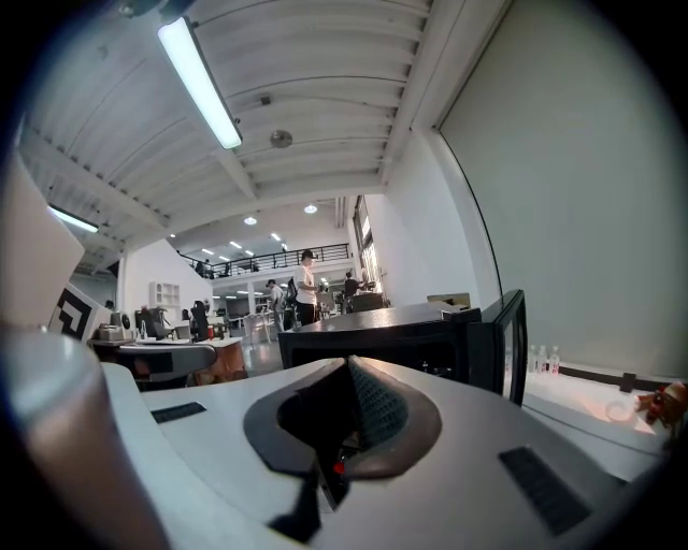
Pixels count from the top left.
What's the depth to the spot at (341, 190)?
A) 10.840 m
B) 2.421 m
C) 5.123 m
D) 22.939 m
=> B) 2.421 m
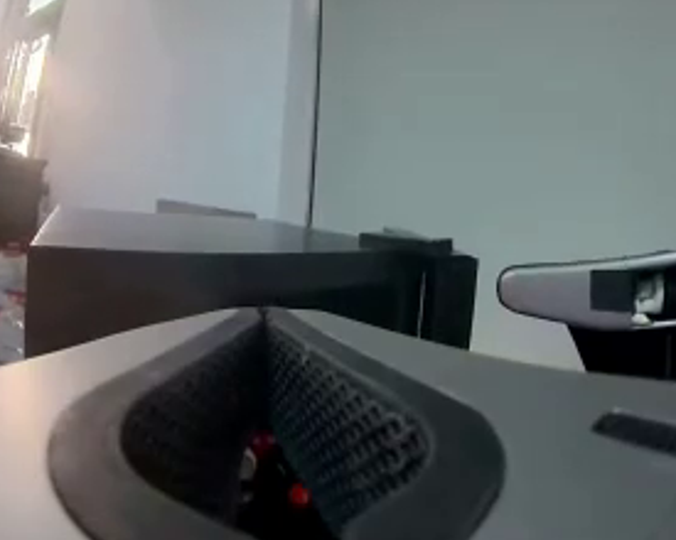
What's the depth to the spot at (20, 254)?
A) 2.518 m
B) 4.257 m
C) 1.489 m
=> C) 1.489 m
